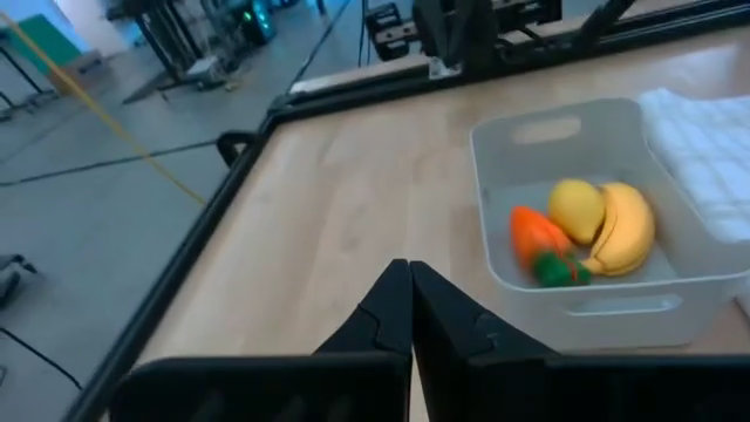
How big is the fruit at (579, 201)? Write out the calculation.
True size ≈ 4.5 cm
Opposite edges: (565, 231), (589, 183)
Apparent size = √((589 − 565)² + (231 − 183)²) = 54 px
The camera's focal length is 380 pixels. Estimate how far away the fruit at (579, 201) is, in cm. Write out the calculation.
Depth = focal length × true size ÷ apparent size = 380 × 4.5 ÷ 54 = 31.7 cm
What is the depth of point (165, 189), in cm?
253.6
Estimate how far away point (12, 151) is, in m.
4.251
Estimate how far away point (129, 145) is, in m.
3.377
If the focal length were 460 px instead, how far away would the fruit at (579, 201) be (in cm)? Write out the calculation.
Depth = focal length × true size ÷ apparent size = 460 × 4.5 ÷ 54 = 38.3 cm
